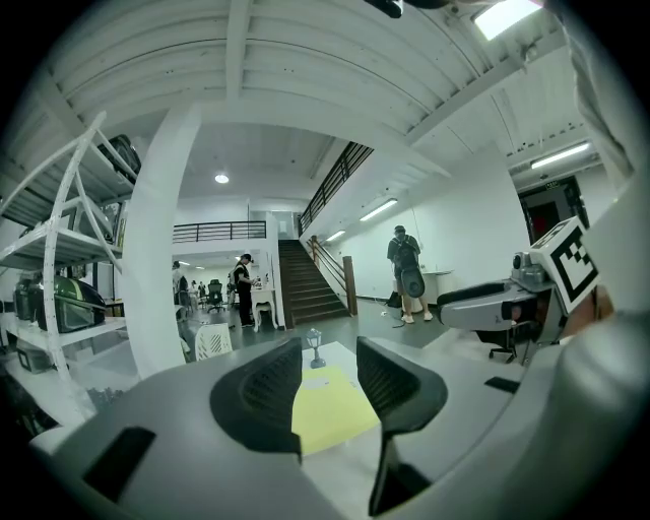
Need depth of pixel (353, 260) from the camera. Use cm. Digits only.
506
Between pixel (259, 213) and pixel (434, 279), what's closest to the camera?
pixel (434, 279)
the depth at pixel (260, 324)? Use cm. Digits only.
293
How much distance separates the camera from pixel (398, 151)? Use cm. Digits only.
162
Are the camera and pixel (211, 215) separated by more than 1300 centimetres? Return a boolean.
false
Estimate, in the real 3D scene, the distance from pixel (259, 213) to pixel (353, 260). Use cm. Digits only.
509
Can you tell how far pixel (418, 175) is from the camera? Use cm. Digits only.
244
